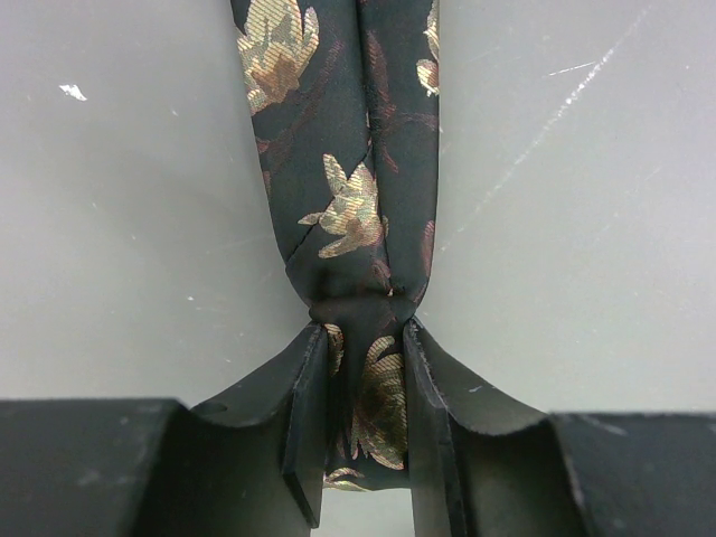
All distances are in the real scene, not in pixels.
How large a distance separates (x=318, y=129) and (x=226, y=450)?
3.55 inches

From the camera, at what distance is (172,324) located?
14.9 cm

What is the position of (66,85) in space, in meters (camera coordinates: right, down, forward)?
(-0.084, -0.052, 0.122)

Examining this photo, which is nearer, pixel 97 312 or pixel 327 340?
pixel 327 340

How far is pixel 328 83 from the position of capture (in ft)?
0.367

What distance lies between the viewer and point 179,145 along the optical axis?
0.129 meters

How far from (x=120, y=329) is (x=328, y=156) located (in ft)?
0.313

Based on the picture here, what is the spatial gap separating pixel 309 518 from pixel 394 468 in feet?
0.176

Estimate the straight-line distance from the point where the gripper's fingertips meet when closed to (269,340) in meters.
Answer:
0.034

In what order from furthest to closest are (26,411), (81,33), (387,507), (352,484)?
(387,507), (352,484), (81,33), (26,411)

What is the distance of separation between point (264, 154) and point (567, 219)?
96 mm

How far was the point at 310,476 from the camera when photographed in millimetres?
87

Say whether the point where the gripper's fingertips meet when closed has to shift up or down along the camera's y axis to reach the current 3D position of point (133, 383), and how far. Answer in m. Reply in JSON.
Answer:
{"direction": "down", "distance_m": 0.022}

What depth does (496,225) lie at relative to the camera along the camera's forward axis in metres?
0.139

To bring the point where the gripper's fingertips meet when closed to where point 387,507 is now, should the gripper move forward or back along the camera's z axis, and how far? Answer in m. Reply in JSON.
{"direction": "forward", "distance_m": 0.031}

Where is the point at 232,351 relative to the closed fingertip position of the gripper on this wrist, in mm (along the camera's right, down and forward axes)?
(-47, 10, 4)

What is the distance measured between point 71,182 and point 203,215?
0.040 meters

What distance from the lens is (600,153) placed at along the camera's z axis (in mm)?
132

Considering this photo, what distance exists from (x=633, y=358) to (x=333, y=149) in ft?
0.429

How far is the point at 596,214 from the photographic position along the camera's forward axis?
0.138 metres

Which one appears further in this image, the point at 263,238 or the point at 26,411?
the point at 263,238

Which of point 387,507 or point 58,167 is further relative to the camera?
point 387,507

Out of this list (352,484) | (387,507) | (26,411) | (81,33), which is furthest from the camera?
(387,507)

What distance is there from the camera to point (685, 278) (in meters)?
0.147

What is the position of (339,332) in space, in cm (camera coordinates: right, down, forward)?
(-0.7, 1.9, 13.3)

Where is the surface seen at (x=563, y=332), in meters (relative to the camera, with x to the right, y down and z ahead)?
(0.070, 0.022, 0.153)

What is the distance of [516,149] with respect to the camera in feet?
0.430
